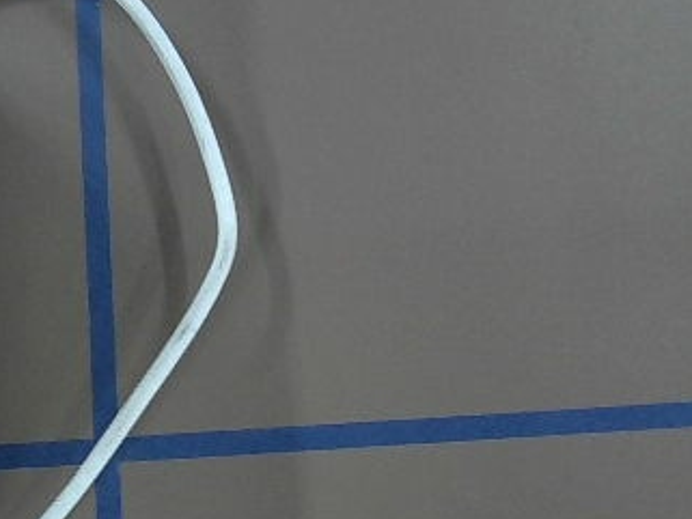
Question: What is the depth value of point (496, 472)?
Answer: approximately 0.393 m

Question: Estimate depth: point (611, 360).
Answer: approximately 0.408 m

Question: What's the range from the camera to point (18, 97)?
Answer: approximately 0.402 m

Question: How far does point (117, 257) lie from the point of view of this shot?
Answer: approximately 0.394 m

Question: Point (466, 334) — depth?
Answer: approximately 0.403 m

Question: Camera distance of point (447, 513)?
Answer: approximately 0.388 m

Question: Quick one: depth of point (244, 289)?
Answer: approximately 0.396 m

